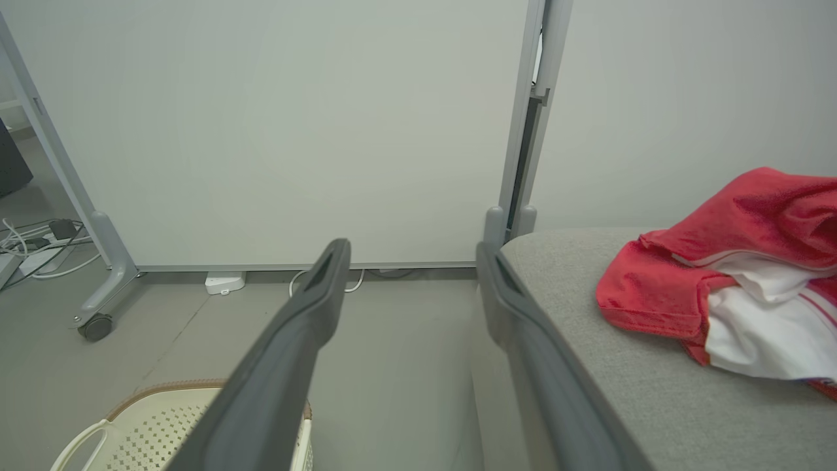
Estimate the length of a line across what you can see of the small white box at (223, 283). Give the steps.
True size ≈ 9.8 cm
Opposite edges: (205, 283), (244, 283)
Size in the image = 244 − 205 = 39 px
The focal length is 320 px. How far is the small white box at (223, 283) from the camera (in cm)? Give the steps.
Distance from the camera = focal length × true size / size in the image = 320 × 9.8 / 39 = 80.4 cm
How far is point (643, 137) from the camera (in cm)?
67.0
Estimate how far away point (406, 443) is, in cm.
54.2
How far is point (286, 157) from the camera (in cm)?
68.0
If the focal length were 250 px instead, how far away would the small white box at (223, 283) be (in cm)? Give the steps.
Distance from the camera = focal length × true size / size in the image = 250 × 9.8 / 39 = 62.8 cm
